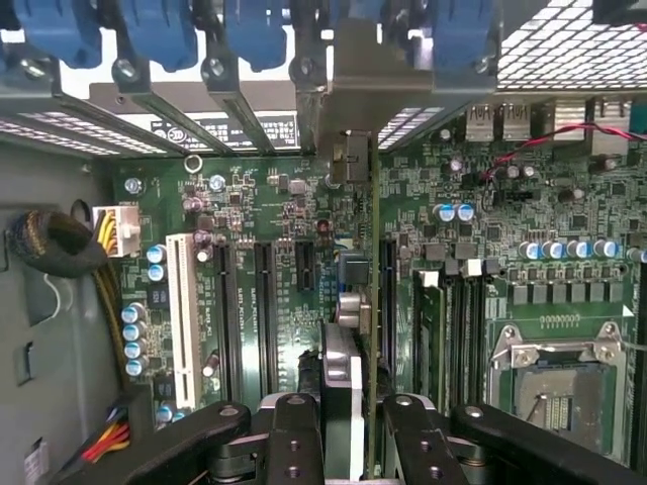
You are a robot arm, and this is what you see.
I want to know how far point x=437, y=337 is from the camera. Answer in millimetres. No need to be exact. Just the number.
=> 187
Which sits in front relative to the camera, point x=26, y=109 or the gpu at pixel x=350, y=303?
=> point x=26, y=109
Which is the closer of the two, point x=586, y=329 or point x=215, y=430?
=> point x=215, y=430
